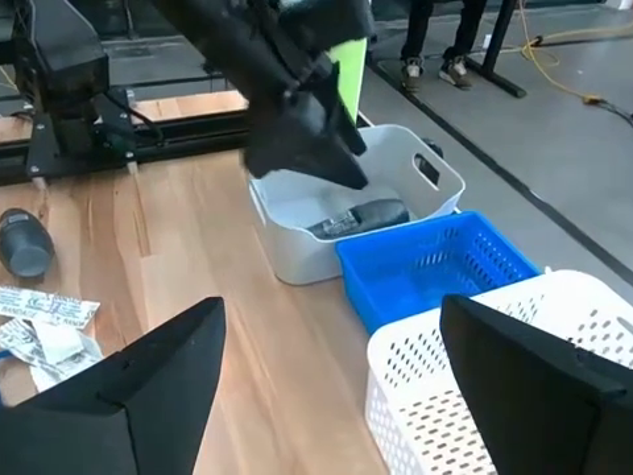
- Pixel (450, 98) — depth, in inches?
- The camera is 109.9 inches from pixel (450, 98).
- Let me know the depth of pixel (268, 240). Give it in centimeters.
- Pixel (268, 240) sits about 39.5 centimeters away.
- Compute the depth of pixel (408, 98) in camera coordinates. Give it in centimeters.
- Pixel (408, 98) sits about 276.9 centimeters away.
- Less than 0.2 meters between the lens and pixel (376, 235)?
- no
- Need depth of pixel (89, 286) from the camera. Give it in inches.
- Close to 15.4 inches.
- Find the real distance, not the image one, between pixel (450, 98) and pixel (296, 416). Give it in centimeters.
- My estimate is 282.1 centimeters.
